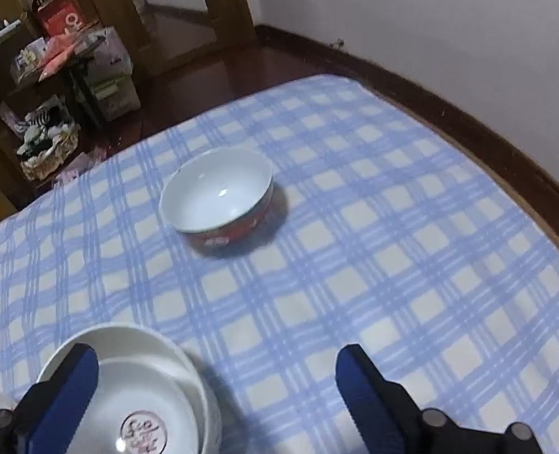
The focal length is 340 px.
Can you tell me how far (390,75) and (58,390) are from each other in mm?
1522

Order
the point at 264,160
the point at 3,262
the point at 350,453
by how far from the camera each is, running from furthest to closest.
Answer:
the point at 3,262
the point at 264,160
the point at 350,453

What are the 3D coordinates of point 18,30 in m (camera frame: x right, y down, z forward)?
(-1.012, -0.864, 0.929)

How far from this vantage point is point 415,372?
0.232m

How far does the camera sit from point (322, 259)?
30.8 cm

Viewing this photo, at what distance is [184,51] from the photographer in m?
1.850

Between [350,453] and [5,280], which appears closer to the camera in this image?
[350,453]

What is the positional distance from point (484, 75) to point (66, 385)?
125.8 centimetres

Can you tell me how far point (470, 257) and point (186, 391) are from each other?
10.95 inches

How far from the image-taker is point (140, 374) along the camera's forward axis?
0.767 ft

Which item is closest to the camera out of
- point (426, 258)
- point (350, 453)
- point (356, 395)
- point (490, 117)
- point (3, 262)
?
point (356, 395)

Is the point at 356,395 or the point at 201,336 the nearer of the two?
the point at 356,395

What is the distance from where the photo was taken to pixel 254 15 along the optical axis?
193.5 centimetres

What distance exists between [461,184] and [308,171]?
18.4 centimetres

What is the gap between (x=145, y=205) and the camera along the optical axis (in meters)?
0.394

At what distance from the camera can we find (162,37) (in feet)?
6.905

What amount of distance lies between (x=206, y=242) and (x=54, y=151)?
3.869 ft

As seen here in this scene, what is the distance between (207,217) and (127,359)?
0.566 feet

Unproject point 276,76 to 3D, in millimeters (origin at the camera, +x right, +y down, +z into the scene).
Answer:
(8, -767, 1631)

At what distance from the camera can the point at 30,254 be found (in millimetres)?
377

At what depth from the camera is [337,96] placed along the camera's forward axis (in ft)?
1.685

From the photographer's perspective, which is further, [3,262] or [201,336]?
[3,262]

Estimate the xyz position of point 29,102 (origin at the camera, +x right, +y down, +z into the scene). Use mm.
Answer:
(-1123, -621, 1200)
